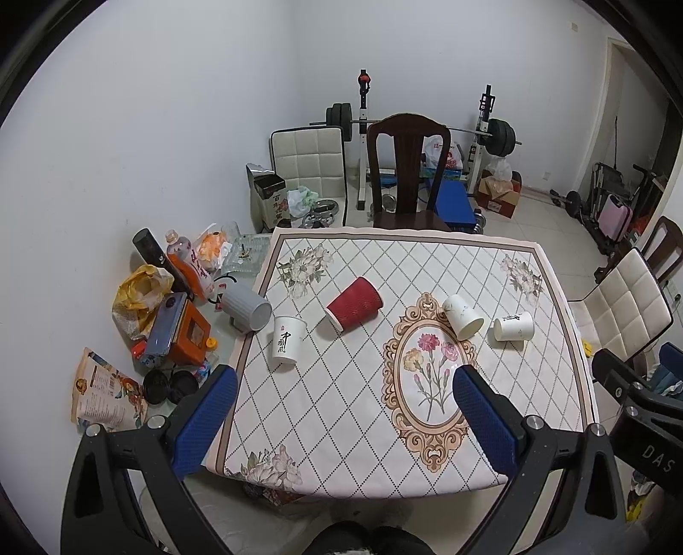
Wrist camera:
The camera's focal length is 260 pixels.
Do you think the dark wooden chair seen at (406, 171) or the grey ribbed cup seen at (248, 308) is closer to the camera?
The grey ribbed cup is nearer.
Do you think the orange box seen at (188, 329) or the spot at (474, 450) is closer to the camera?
The spot at (474, 450) is nearer.
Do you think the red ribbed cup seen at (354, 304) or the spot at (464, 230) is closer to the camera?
The red ribbed cup seen at (354, 304) is nearer.
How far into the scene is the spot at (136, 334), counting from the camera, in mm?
Depth: 453 mm.
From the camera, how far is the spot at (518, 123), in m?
About 1.613 m from the camera.
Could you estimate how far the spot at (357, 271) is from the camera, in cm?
I'd say 66.6 cm.
